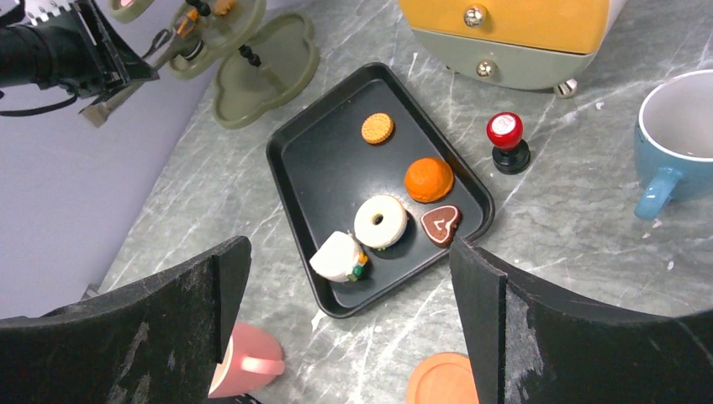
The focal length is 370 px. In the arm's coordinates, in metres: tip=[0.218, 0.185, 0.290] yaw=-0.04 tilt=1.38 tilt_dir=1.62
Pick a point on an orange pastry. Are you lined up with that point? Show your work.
Orange pastry: pixel (429, 180)
Spot straight below the gripper: (478, 335)
Offset right in the picture: about -0.028 m
Offset up in the picture: about 0.178 m
Picture right, in the arm's axes = (cos(yaw), sin(yaw)) = (cos(-0.04), sin(-0.04)) = (0.999, -0.040)
Picture up, in the arm's axes = (-sin(yaw), cos(yaw)) = (0.040, 0.999)
Move = offset right * picture right + offset up * picture up = -0.028 * (0.999, -0.040) + 0.178 * (0.040, 0.999) = (-0.021, 0.179) m
Goal = tip + move = (0.218, 0.185) + (-0.021, 0.179) = (0.197, 0.364) m
Distance to move = sqrt((-0.021)^2 + 0.179^2) = 0.180 m
Lined up (within 0.02 m)? 0.180 >= 0.02, so no
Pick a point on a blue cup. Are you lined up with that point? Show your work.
Blue cup: pixel (674, 124)
Spot straight below the gripper: (478, 335)
Offset right in the picture: about 0.205 m
Offset up in the picture: about 0.155 m
Picture right, in the arm's axes = (cos(yaw), sin(yaw)) = (cos(-0.04), sin(-0.04)) = (0.999, -0.040)
Picture up, in the arm's axes = (-sin(yaw), cos(yaw)) = (0.040, 0.999)
Move = offset right * picture right + offset up * picture up = 0.205 * (0.999, -0.040) + 0.155 * (0.040, 0.999) = (0.211, 0.147) m
Goal = tip + move = (0.218, 0.185) + (0.211, 0.147) = (0.429, 0.332) m
Distance to move = sqrt(0.211^2 + 0.147^2) = 0.257 m
Lined up (within 0.02 m)? 0.257 >= 0.02, so no
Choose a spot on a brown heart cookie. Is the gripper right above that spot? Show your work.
Brown heart cookie: pixel (439, 220)
Spot straight below the gripper: (478, 335)
Offset right in the picture: about -0.024 m
Offset up in the picture: about 0.129 m
Picture right, in the arm's axes = (cos(yaw), sin(yaw)) = (cos(-0.04), sin(-0.04)) = (0.999, -0.040)
Picture up, in the arm's axes = (-sin(yaw), cos(yaw)) = (0.040, 0.999)
Move = offset right * picture right + offset up * picture up = -0.024 * (0.999, -0.040) + 0.129 * (0.040, 0.999) = (-0.019, 0.130) m
Goal = tip + move = (0.218, 0.185) + (-0.019, 0.130) = (0.199, 0.315) m
Distance to move = sqrt((-0.019)^2 + 0.130^2) = 0.131 m
Lined up (within 0.02 m)? 0.131 >= 0.02, so no
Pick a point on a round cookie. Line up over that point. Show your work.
Round cookie: pixel (379, 220)
Spot straight below the gripper: (478, 335)
Offset right in the picture: about -0.099 m
Offset up in the picture: about 0.143 m
Picture right, in the arm's axes = (cos(yaw), sin(yaw)) = (cos(-0.04), sin(-0.04)) = (0.999, -0.040)
Picture up, in the arm's axes = (-sin(yaw), cos(yaw)) = (0.040, 0.999)
Move = offset right * picture right + offset up * picture up = -0.099 * (0.999, -0.040) + 0.143 * (0.040, 0.999) = (-0.093, 0.147) m
Goal = tip + move = (0.218, 0.185) + (-0.093, 0.147) = (0.125, 0.332) m
Distance to move = sqrt((-0.093)^2 + 0.147^2) = 0.174 m
Lined up to begin with (within 0.02 m)? 0.174 >= 0.02, so no
